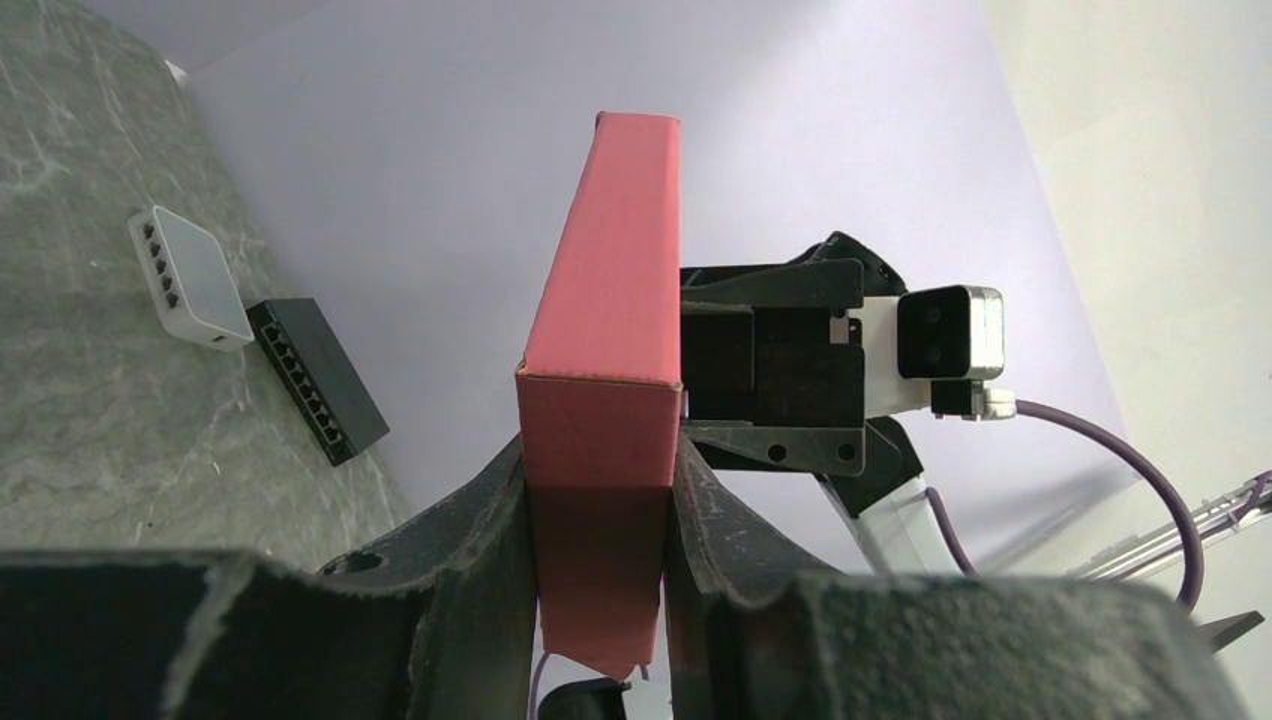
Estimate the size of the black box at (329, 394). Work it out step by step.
True span ~ 15.6 cm
Opposite edges: (273, 300), (362, 449)
Span in pixels = sqrt((362 - 273)**2 + (449 - 300)**2) = 174 px
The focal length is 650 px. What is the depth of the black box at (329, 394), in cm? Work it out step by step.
Depth = focal length * true span / span in pixels = 650 * 15.6 / 174 = 58.3 cm
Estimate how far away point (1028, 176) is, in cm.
82.7
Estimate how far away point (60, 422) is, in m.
0.338
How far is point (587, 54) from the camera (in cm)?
74.3
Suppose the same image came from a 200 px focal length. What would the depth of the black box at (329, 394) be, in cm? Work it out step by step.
Depth = focal length * true span / span in pixels = 200 * 15.6 / 174 = 17.9 cm
